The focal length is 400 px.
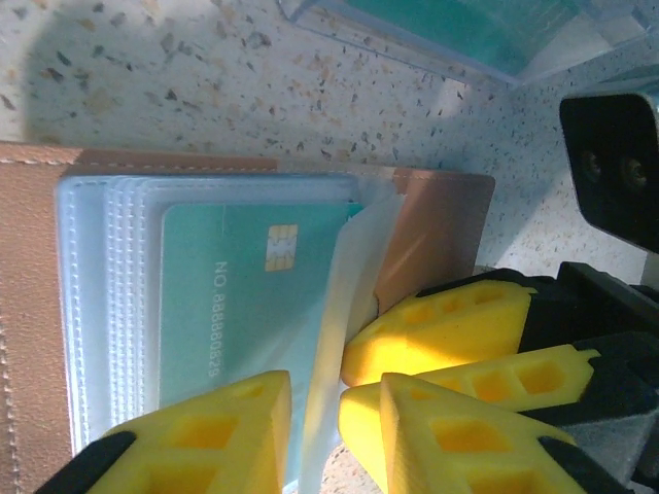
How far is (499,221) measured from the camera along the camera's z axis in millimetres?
188

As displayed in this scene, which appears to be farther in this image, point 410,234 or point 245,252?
point 410,234

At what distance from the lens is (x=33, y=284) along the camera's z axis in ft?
0.250

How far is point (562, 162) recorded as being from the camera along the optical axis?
215 millimetres

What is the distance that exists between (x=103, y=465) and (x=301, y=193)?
0.214 feet

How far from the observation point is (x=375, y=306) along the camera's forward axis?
0.446ft

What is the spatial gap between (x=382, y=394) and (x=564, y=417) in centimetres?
3.7

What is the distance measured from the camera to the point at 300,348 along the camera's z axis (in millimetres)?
113

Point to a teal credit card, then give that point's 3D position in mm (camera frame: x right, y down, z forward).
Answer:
(242, 298), at (-21, 12, 95)

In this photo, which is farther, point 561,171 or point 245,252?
point 561,171

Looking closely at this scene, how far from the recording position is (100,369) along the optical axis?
84 mm

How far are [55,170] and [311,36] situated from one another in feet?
0.214

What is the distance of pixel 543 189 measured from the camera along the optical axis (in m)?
0.210

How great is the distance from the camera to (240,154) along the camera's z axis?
96mm

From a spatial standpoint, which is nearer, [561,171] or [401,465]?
[401,465]

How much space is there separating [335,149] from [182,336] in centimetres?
6.4

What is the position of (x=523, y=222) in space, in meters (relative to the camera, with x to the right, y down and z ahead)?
(0.100, -0.012, 0.206)

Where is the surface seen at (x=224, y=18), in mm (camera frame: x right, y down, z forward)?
(-22, -49, 85)
